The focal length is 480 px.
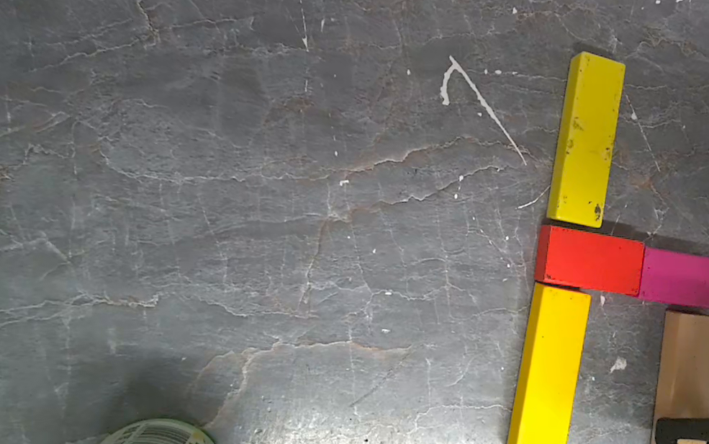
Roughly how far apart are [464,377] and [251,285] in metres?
0.12

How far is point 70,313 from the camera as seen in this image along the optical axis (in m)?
0.25

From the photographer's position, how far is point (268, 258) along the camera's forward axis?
255 millimetres

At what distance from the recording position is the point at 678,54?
0.858ft

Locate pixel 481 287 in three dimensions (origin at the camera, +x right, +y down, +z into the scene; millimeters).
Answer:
(71, 34, 258)

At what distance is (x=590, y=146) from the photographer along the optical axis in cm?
24.6

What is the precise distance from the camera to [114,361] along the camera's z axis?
0.833ft

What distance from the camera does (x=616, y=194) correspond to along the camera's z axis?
0.26 meters

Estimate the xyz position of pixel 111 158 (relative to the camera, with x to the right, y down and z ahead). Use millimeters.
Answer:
(-106, -27, 254)

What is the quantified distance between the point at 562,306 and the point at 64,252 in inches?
9.45

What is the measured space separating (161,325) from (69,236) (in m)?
0.05

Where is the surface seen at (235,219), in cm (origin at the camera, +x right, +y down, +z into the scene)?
(-5.4, -0.1, 25.5)

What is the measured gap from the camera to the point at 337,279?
256 mm

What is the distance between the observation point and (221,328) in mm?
255

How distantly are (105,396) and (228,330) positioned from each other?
0.06 m

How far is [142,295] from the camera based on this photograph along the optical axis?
25.4cm

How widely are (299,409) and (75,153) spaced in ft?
0.49

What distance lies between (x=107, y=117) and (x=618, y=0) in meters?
0.28
